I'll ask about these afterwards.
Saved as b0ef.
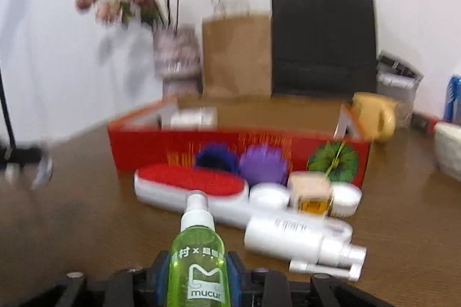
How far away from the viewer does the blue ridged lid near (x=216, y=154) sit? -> approximately 29.6 centimetres
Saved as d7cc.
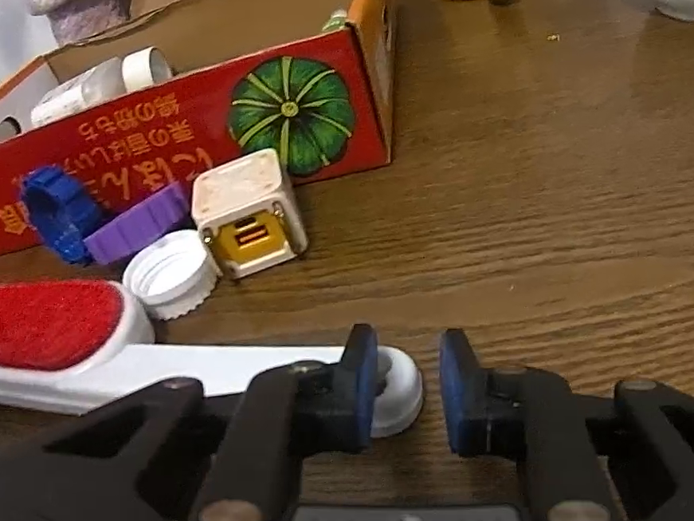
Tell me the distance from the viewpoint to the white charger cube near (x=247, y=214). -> approximately 22.2 centimetres
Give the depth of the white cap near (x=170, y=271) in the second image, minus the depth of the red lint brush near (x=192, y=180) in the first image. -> -6.2 centimetres
